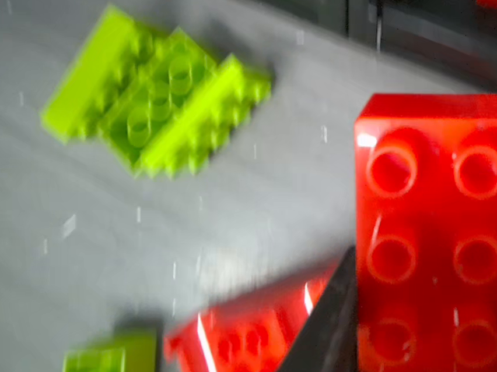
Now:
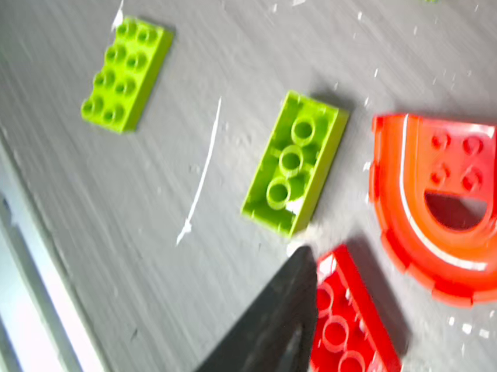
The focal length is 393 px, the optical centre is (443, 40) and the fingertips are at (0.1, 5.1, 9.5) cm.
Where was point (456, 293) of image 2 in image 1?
out of view
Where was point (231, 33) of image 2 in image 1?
[4, 298]
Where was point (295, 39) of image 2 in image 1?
[78, 272]
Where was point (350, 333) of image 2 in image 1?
out of view
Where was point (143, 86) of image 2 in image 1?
out of view
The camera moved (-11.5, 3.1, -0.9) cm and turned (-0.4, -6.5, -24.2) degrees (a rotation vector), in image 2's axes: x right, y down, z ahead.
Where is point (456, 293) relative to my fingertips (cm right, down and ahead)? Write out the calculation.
Same point in image 1: out of view, so can't triangulate
Estimated depth ≈ 18.9 cm
Right of the camera ≈ 0.7 cm
Down from the camera ≈ 11.4 cm
From the fingertips = (right, down, depth) - fingertips = (0.7, 11.4, 18.9) - (0.1, 5.1, 9.5) = (0.6, 6.3, 9.4) cm
Between the fingers? no
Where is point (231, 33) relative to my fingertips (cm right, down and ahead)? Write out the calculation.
Same point in image 1: (4, 298)
Lens distortion: small
Corrected for the turn = (4, 298) rotated by (0.4, 6.5, 24.2) degrees = (38, 95)
Disparity in x = 38 - 231 = -193 px
Pixels from centre = 38 - 443 = -405 px
Depth = (focal length · move right - pixels from centre · move ahead) / disparity = (393 · (-11.5) - (-405) · (-0.9)) / (-193) = (-4519.5 - 364.5) / (-193) = -4884 / (-193) = 25.3 cm
Right of the camera = (x - centre x) · depth / focal length = (231 - 443) · 25.3 / 393 = -13.6 cm
Down from the camera = (y - centre y) · depth / focal length = (33 - 40) · 25.3 / 393 = -0.5 cm
From the fingertips = (right, down, depth) - fingertips = (-13.6, -0.5, 25.3) - (0.1, 5.1, 9.5) = (-13.7, -5.6, 15.8) cm
Between the fingers? no
